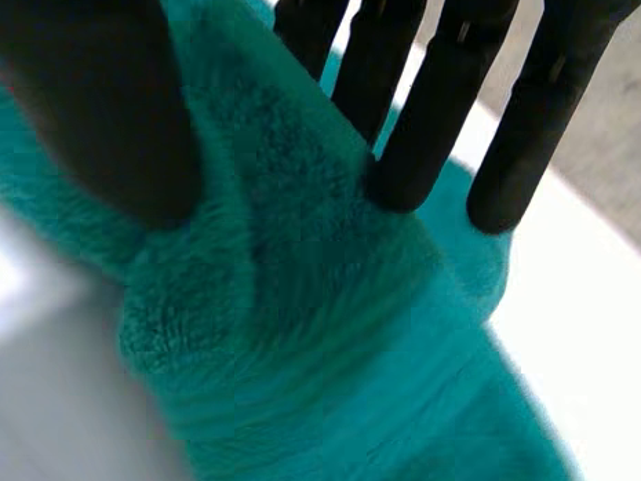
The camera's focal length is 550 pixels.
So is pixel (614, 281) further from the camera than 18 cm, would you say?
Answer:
Yes.
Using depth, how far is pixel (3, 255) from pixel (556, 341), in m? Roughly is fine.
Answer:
Approx. 0.27 m.
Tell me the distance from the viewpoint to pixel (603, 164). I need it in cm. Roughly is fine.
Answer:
Approx. 54 cm.
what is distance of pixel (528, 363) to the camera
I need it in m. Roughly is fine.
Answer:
Approx. 0.27 m.
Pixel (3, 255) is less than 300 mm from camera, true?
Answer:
Yes.
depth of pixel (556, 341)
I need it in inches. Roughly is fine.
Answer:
Approx. 12 in.
